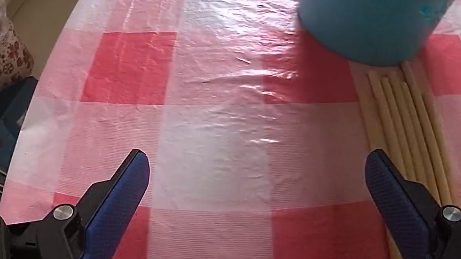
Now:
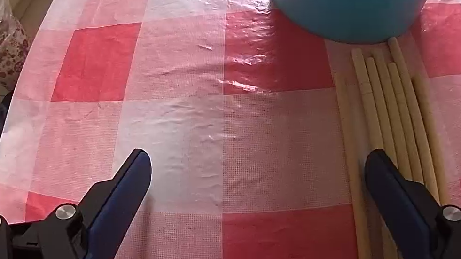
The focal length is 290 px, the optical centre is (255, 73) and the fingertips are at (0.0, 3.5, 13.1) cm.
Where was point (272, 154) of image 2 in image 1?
[312, 157]
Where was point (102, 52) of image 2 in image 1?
[137, 58]
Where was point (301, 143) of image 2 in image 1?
[336, 148]
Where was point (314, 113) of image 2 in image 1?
[345, 122]
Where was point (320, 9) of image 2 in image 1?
[349, 33]
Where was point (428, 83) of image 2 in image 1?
[434, 101]
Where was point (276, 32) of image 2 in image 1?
[305, 51]
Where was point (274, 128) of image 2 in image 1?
[312, 134]
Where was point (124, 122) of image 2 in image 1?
[166, 126]
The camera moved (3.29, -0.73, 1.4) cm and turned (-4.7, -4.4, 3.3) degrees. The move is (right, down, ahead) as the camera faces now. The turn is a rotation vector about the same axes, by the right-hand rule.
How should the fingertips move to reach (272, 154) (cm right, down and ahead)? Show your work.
Match in image 1: (312, 157)
Lens distortion: small
Corrected for the turn = (312, 157) rotated by (4.7, 4.4, -3.3) degrees = (338, 129)
Disparity in x = 338 - 272 = 66 px
Pixels from centre = 338 - 255 = 83 px
Depth = (focal length × move right - pixels from centre × move ahead) / disparity = (290 × 3.29 - 83 × 1.4) / 66 = (954.1 - 116.2) / 66 = 837.9 / 66 = 12.7 cm
Right of the camera ≈ 0.8 cm
Down from the camera ≈ 3.7 cm
Offset = (right, down, depth) - fingertips = (0.8, 3.7, 12.7) - (0.0, 3.5, 13.1) = (0.8, 0.2, -0.4) cm
Is that point where the fingertips would close? yes
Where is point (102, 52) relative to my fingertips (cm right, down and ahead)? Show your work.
Match in image 1: (137, 58)
Lens distortion: too large to triangulate
Estimated depth ≈ 16.2 cm
Right of the camera ≈ -9.5 cm
Down from the camera ≈ -1.3 cm
Offset = (right, down, depth) - fingertips = (-9.5, -1.3, 16.2) - (0.0, 3.5, 13.1) = (-9.5, -4.8, 3.1) cm
Is that point where the fingertips would close? no
